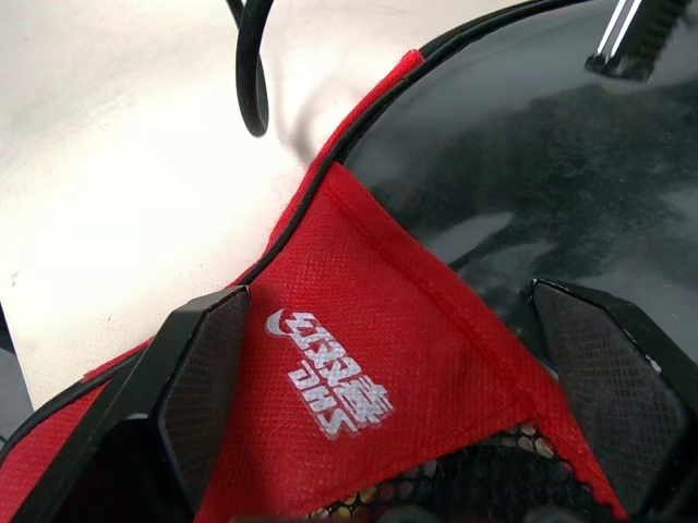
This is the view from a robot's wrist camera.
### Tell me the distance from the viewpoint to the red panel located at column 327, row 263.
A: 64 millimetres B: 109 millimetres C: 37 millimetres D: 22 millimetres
B

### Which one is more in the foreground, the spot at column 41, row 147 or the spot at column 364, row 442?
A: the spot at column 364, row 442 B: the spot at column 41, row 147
A

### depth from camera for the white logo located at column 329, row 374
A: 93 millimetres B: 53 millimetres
A

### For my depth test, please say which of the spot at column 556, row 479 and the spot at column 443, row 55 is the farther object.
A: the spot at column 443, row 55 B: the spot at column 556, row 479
A

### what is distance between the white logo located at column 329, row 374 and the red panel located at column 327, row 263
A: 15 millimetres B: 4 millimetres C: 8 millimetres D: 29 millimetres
D

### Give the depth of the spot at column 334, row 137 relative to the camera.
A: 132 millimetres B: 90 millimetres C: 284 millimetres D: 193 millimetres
A

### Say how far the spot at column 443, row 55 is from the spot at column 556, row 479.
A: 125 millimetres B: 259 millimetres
A

